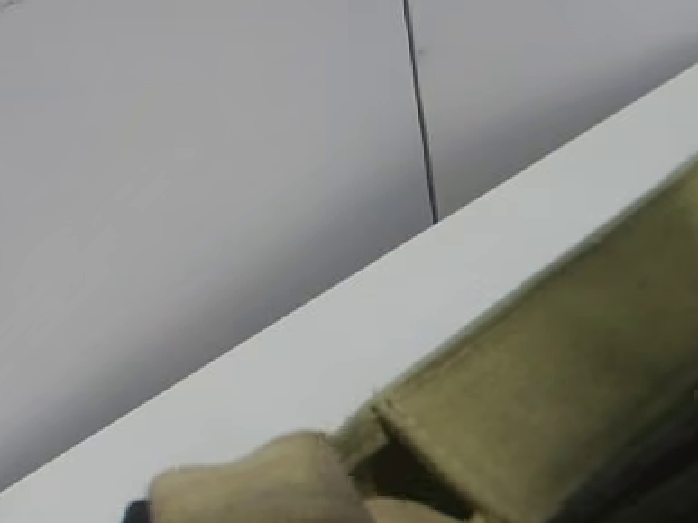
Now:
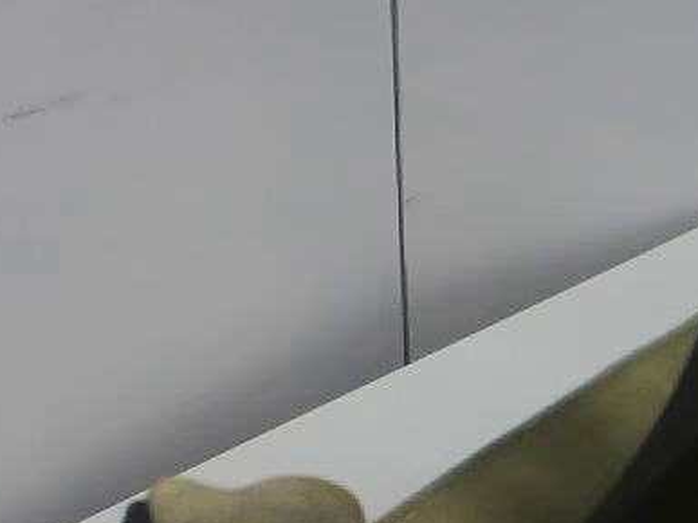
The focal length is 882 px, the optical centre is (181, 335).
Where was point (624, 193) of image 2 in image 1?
[652, 13]
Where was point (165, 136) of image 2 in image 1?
[153, 11]
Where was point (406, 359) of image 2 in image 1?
[435, 216]
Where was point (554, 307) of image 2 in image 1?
[585, 144]
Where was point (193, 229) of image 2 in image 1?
[196, 109]
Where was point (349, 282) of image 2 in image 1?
[366, 145]
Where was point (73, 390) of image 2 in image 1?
[95, 291]
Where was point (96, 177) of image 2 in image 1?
[87, 65]
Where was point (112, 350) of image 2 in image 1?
[129, 246]
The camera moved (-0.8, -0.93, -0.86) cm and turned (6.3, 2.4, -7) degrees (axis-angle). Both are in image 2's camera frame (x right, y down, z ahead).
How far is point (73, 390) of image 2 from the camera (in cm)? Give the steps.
In image 1: (95, 291)
Lens distortion: small
Corrected for the turn = (95, 291) rotated by (-6.3, -2.4, 7) degrees = (58, 375)
Disparity in x = 58 - 73 = -15 px
Pixels from centre = 58 - 181 = -123 px
Depth = (focal length * move right - pixels from centre * move ahead) / disparity = (882 * (-0.8) - (-123) * (-0.86)) / (-15) = (-705.6 - 105.78) / (-15) = -811.38 / (-15) = 54.1 cm
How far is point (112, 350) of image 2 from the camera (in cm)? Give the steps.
In image 1: (129, 246)
Lens distortion: small
Corrected for the turn = (129, 246) rotated by (-6.3, -2.4, 7) degrees = (98, 335)
Disparity in y = 335 - 350 = -15 px
Pixels from centre = 335 - 335 = 0 px
Depth = (focal length * move down - pixels from centre * move ahead) / disparity = (882 * (-0.93) - 0 * (-0.86)) / (-15) = (-820.26 - 0) / (-15) = -820.26 / (-15) = 54.7 cm
